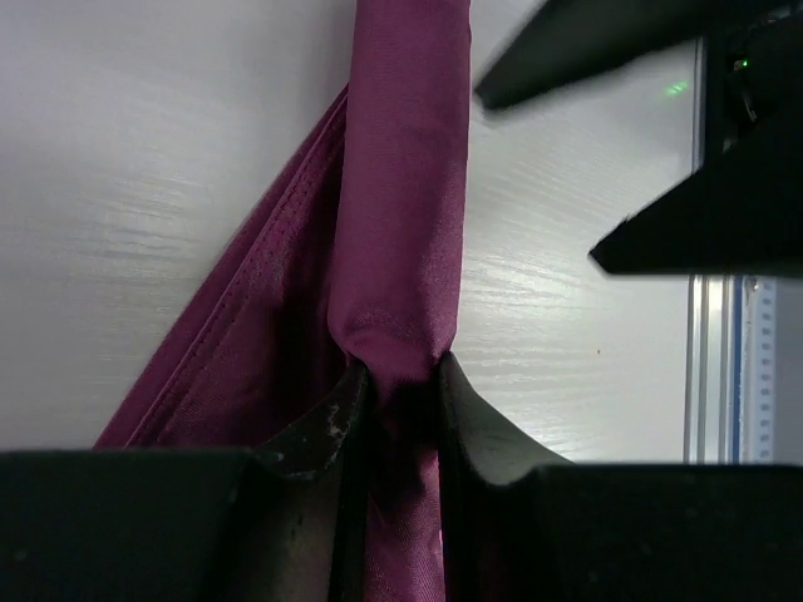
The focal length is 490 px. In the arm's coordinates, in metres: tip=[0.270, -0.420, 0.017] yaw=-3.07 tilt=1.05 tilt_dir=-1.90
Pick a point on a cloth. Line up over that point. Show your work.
Cloth: pixel (399, 226)
Going straight down, the gripper lands at: (402, 364)
Gap right in the picture: about -0.009 m
Gap up in the picture: about 0.039 m
Picture right, in the arm's axes = (cos(yaw), sin(yaw)) = (cos(-3.07), sin(-3.07)) = (-0.997, -0.072)
Picture up, in the arm's axes = (-sin(yaw), cos(yaw)) = (0.072, -0.997)
Move = gap right * picture right + gap up * picture up = -0.009 * (-0.997, -0.072) + 0.039 * (0.072, -0.997) = (0.012, -0.038) m
Goal = tip + move = (0.270, -0.420) + (0.012, -0.038) = (0.282, -0.458) m
Distance to move = sqrt(0.012^2 + (-0.038)^2) = 0.040 m
Lined up before moving (within 0.02 m)? 0.040 >= 0.02, so no
